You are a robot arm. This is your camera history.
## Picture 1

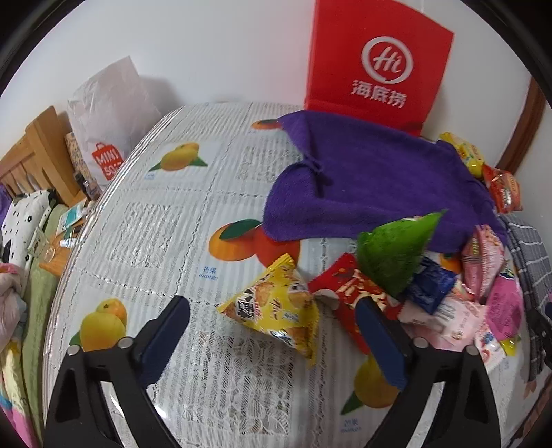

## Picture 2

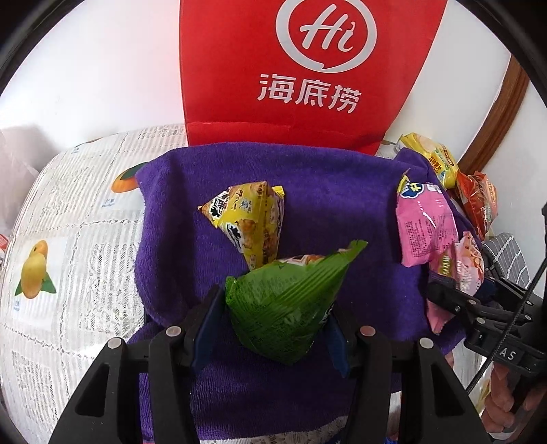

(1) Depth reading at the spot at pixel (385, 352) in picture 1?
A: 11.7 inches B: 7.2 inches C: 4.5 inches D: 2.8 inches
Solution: D: 2.8 inches
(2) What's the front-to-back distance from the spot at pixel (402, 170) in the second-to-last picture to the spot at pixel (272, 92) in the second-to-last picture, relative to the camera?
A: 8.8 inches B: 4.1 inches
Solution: B: 4.1 inches
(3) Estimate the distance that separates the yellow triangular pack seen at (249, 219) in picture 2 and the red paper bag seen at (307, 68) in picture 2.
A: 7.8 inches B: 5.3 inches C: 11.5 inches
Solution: B: 5.3 inches
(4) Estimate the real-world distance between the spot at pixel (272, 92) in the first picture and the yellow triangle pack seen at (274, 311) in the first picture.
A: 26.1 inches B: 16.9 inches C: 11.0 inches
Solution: B: 16.9 inches
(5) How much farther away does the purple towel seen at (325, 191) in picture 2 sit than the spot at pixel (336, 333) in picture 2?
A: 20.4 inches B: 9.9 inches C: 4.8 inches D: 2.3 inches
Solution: C: 4.8 inches
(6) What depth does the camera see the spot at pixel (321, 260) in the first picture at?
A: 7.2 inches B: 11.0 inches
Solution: A: 7.2 inches
